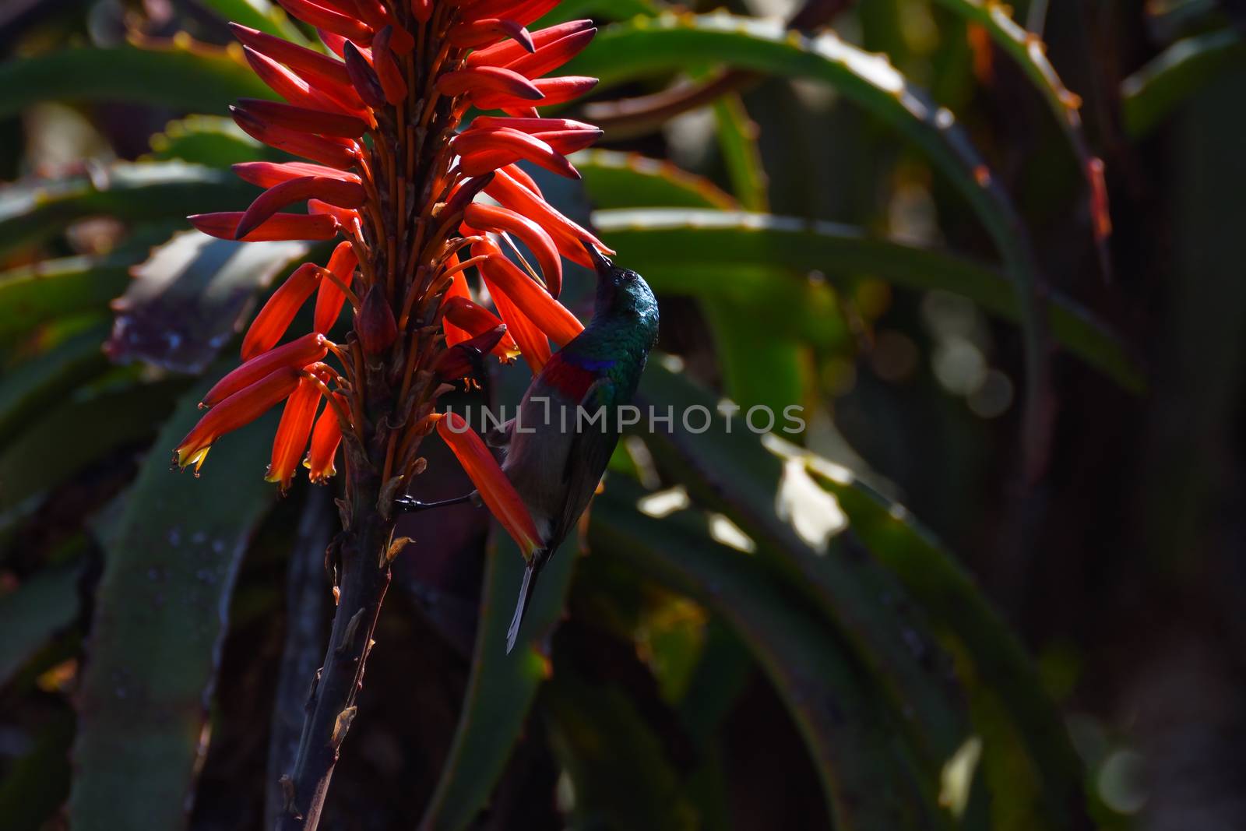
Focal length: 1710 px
the orange flower bud @ 490,482 z distance from camera - 44.7 centimeters
longest extent of the orange flower bud @ 490,482 - 4.3 centimeters
width (the sunbird @ 573,417) - 2.9 centimeters
estimated width of the red tubular flower @ 267,227 - 0.7 centimeters
measured depth of the sunbird @ 573,417 - 46.8 centimeters
